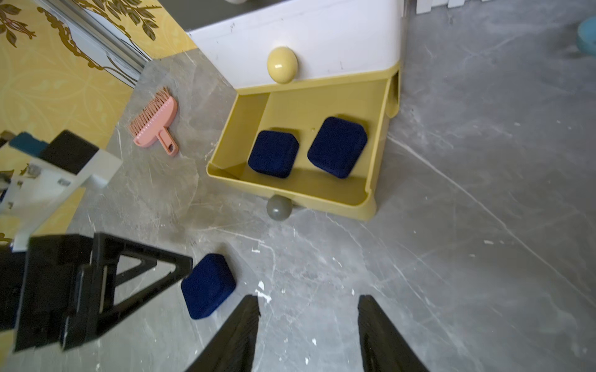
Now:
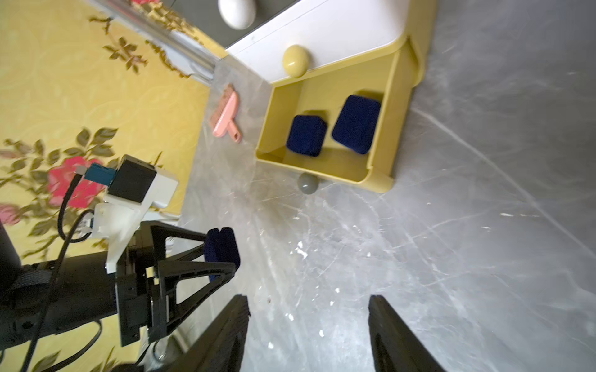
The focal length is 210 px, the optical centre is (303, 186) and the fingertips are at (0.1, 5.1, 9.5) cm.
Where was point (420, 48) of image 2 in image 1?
[401, 83]
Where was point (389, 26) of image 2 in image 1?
[389, 50]
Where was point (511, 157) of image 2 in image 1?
[483, 189]
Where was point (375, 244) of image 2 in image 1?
[359, 279]
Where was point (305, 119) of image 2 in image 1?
[274, 136]
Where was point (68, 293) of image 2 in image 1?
out of view
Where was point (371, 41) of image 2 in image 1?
[369, 62]
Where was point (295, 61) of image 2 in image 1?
[282, 65]
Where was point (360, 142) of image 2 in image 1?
[342, 164]
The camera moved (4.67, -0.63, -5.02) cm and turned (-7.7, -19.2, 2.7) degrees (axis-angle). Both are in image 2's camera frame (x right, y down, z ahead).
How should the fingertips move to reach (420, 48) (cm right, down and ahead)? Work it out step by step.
In image 1: (401, 83)
Lens distortion: small
Without the rotation = (401, 83) rotated by (7.7, 19.2, -2.7) degrees = (516, 1)
Parallax in x = 516 - 420 = 96 px
Pixels from centre = 516 - 303 = 213 px
Depth = (focal length * move right - pixels from centre * move ahead) / parallax = (210 * 4.67 - 213 * (-5.02)) / 96 = (980.7 - (-1069.26)) / 96 = 2049.96 / 96 = 21.4 cm
Right of the camera: about 11.9 cm
Down from the camera: about -13.2 cm
Offset = (right, down, depth) - fingertips = (11.9, -13.2, 21.4) - (0.1, 5.1, 9.5) = (11.8, -18.3, 11.9) cm
Between the fingers? no
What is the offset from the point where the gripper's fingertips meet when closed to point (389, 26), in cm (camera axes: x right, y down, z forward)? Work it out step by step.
In image 1: (389, 50)
Lens distortion: small
Without the rotation = (389, 50) rotated by (7.7, 19.2, -2.7) degrees = (497, -44)
Parallax in x = 497 - 389 = 108 px
Pixels from centre = 497 - 303 = 194 px
Depth = (focal length * move right - pixels from centre * move ahead) / parallax = (210 * 4.67 - 194 * (-5.02)) / 108 = (980.7 - (-973.88)) / 108 = 1954.58 / 108 = 18.1 cm
Right of the camera: about 7.3 cm
Down from the camera: about -13.0 cm
Offset = (right, down, depth) - fingertips = (7.3, -13.0, 18.1) - (0.1, 5.1, 9.5) = (7.2, -18.1, 8.6) cm
Between the fingers? no
